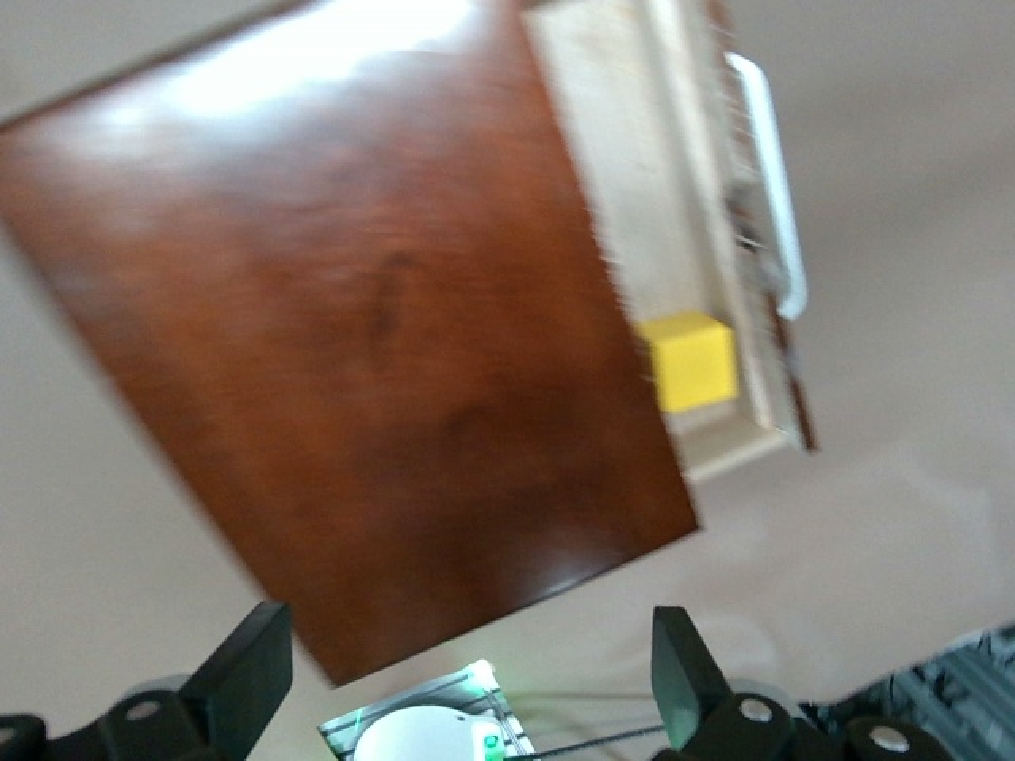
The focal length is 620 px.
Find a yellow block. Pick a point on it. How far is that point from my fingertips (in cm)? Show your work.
Where the fingertips would meet: pixel (473, 619), depth ~ 16.4 cm
Yellow block: pixel (692, 347), depth ~ 38.7 cm
Forward = object depth - fingertip depth = 38.7 - 16.4 = 22.3 cm
Right of the fingertips ~ 12.4 cm
Down from the fingertips ~ -8.7 cm
Total distance = sqrt(forward**2 + right**2 + down**2) = sqrt(22.3**2 + 12.4**2 + (-8.7)**2) = 27.0 cm
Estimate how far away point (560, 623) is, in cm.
65.6
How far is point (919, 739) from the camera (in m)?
0.093
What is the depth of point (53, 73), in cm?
42.8
